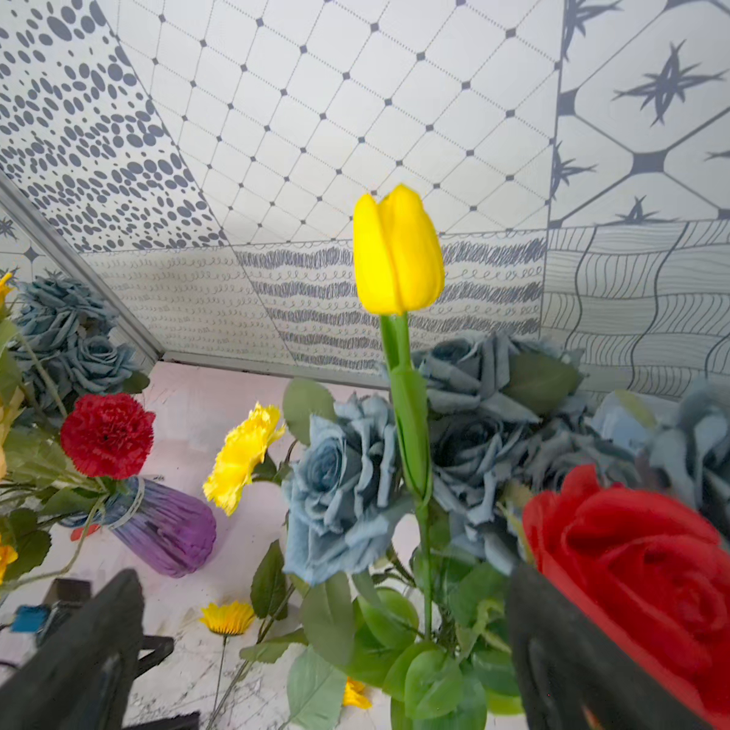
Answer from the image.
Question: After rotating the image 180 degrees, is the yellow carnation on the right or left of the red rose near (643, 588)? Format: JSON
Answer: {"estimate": "right"}

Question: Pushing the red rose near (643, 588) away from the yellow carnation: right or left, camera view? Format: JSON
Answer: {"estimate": "right"}

